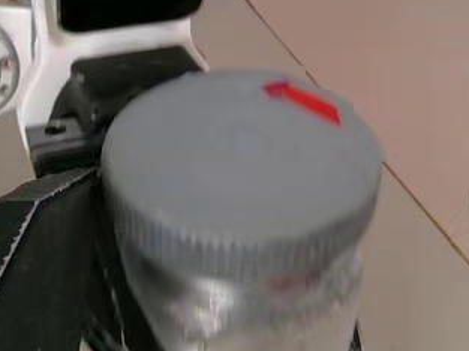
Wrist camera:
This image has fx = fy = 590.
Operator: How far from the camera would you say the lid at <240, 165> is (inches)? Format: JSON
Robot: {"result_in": 3.9}
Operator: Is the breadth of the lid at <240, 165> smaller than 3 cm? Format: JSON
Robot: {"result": false}
